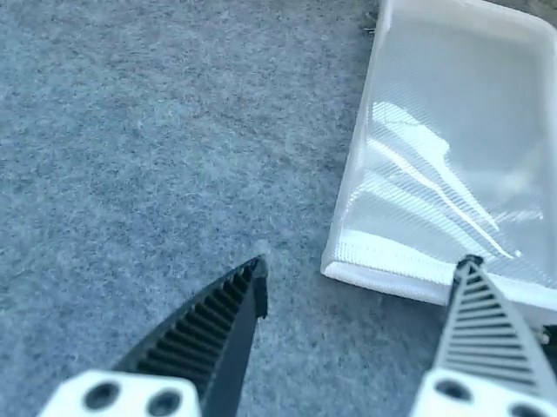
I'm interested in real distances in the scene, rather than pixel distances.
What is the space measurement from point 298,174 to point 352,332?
92 mm

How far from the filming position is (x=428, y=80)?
0.280 meters

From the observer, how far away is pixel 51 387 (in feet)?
0.536

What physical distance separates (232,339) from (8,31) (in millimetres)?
277

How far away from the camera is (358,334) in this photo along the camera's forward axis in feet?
0.618

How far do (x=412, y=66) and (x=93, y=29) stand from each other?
22.5 centimetres

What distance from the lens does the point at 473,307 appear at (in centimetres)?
9.7

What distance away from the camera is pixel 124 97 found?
0.793 ft

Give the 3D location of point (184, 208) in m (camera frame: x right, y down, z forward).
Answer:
(-0.049, 0.001, 0.210)

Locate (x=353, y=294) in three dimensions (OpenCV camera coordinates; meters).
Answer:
(0.039, 0.044, 0.198)

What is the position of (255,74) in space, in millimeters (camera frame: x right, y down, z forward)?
(-14, -89, 266)

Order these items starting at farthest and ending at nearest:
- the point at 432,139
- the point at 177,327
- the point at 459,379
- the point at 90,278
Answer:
1. the point at 432,139
2. the point at 90,278
3. the point at 177,327
4. the point at 459,379

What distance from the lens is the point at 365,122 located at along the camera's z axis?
25.4 cm

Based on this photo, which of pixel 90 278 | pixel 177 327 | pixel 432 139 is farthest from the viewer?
pixel 432 139

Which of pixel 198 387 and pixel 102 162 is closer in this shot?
pixel 198 387

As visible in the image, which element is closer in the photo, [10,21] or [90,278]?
[90,278]

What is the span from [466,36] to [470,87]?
0.056 m

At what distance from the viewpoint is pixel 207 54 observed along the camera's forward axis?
0.270 meters

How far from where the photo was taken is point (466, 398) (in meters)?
0.072

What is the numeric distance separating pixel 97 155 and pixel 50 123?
3.7cm

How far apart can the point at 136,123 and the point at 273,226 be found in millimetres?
103

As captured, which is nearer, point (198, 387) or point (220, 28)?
point (198, 387)

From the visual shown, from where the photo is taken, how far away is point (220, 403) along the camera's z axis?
87 mm
